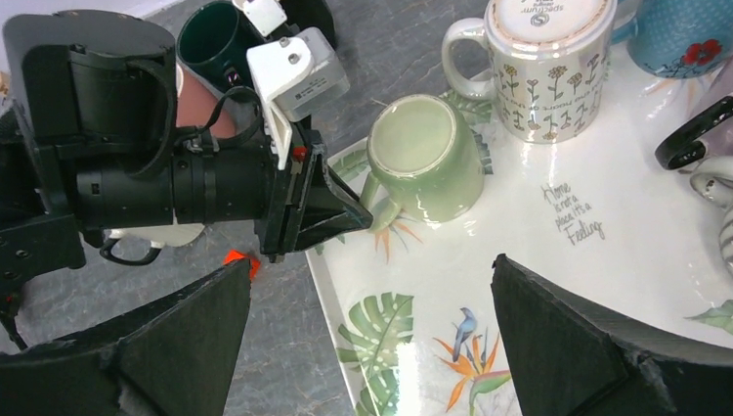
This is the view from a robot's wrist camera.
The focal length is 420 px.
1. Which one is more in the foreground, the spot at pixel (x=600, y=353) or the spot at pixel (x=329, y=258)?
The spot at pixel (x=600, y=353).
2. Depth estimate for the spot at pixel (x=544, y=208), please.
About 35.8 cm.
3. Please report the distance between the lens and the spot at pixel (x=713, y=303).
About 29.3 cm.
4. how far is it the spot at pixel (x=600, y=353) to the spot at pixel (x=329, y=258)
About 35.7 cm.
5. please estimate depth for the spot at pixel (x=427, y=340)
About 36.0 cm.
